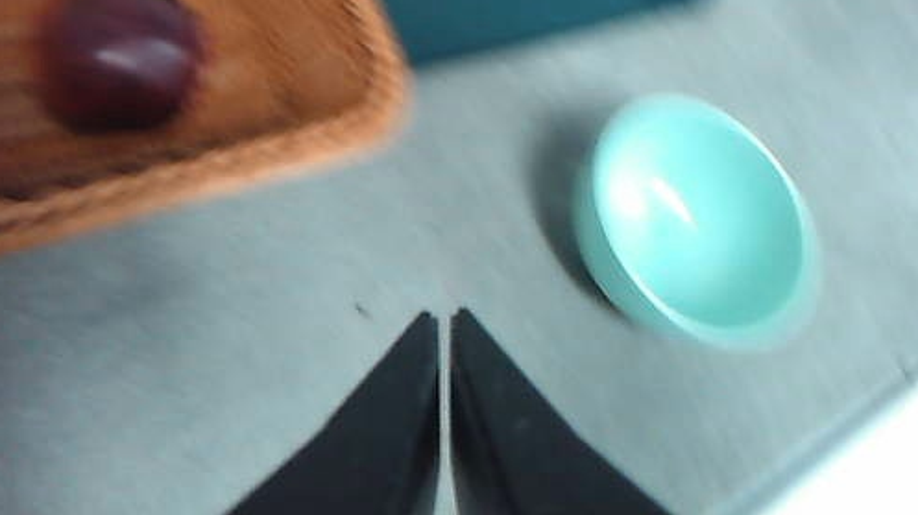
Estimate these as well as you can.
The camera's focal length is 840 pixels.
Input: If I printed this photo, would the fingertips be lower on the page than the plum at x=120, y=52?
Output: Yes.
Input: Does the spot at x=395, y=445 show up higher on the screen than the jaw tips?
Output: No.
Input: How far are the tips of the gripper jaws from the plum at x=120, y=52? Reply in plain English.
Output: The straight-line distance between the gripper tips and the plum at x=120, y=52 is 8.7 in.
